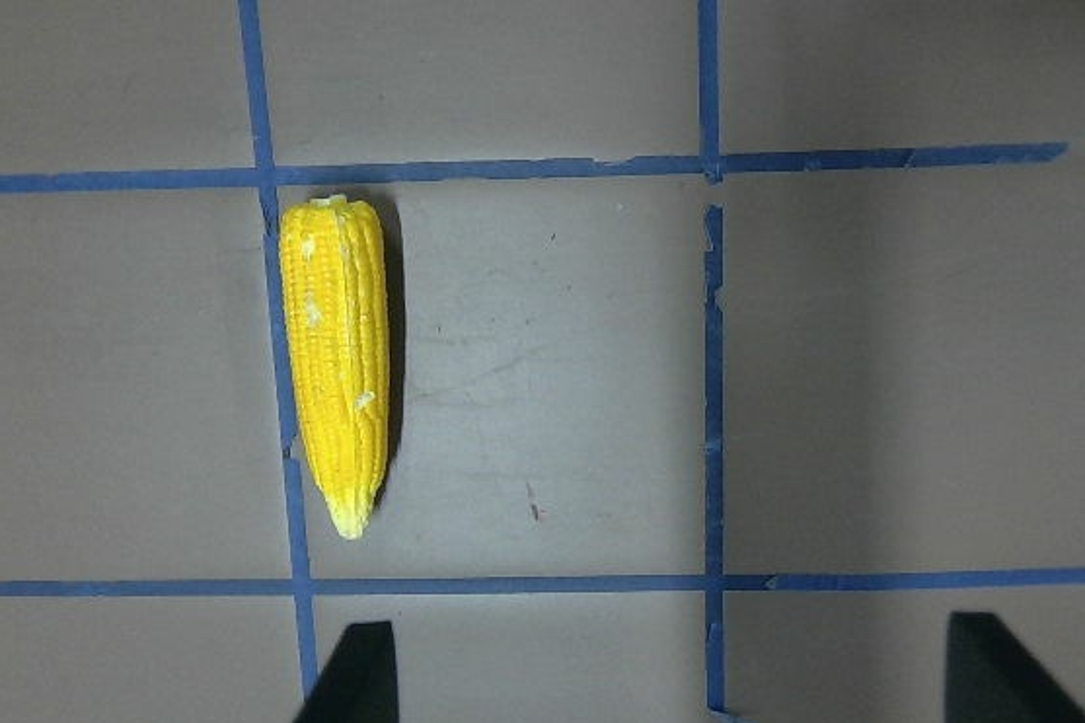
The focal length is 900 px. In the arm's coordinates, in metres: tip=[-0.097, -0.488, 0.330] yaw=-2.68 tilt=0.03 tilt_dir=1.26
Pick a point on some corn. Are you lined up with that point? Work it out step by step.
Corn: pixel (330, 234)
Spot straight below the gripper: (635, 335)
Gap right in the picture ≈ -0.150 m
Gap up in the picture ≈ 0.059 m
Picture right, in the arm's axes = (cos(yaw), sin(yaw)) = (cos(-2.68), sin(-2.68)) = (-0.895, -0.445)
Picture up, in the arm's axes = (-sin(yaw), cos(yaw)) = (0.445, -0.895)
Move = gap right · picture right + gap up · picture up = -0.150 · (-0.895, -0.445) + 0.059 · (0.445, -0.895) = (0.161, 0.014) m
Goal = tip + move = (-0.097, -0.488) + (0.161, 0.014) = (0.064, -0.474) m
Length of the move = √(0.161² + 0.014²) = 0.162 m
Lined up (within 0.02 m)? 0.162 ≥ 0.02, so no
